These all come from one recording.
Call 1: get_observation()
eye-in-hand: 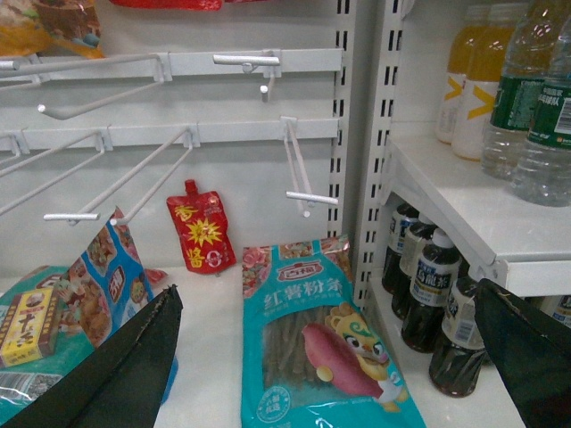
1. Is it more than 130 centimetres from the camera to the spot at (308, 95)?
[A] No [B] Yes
[A] No
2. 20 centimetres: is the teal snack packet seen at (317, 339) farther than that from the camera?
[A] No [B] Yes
[B] Yes
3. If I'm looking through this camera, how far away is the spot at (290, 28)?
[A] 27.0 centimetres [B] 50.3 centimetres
[B] 50.3 centimetres
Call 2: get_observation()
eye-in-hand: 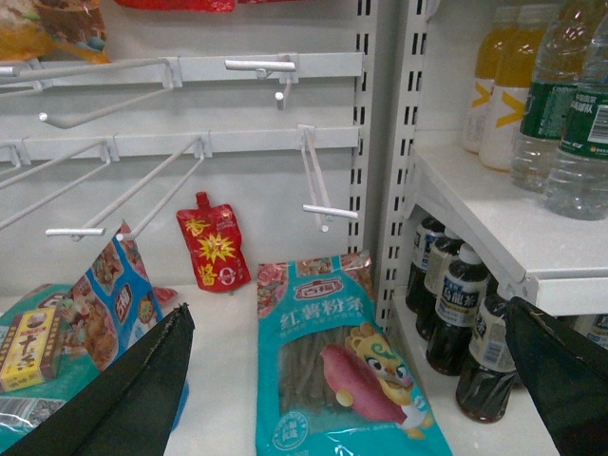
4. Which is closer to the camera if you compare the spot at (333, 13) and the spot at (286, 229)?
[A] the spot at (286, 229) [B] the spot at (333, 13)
[B] the spot at (333, 13)
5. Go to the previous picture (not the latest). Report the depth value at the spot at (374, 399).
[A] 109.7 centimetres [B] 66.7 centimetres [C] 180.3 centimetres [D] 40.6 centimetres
[D] 40.6 centimetres
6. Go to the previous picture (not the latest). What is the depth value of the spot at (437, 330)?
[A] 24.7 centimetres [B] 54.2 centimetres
[B] 54.2 centimetres
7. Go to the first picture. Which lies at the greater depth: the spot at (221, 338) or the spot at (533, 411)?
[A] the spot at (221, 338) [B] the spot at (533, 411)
[A] the spot at (221, 338)
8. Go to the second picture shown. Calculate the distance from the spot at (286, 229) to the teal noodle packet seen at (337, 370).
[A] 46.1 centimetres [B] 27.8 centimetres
[B] 27.8 centimetres
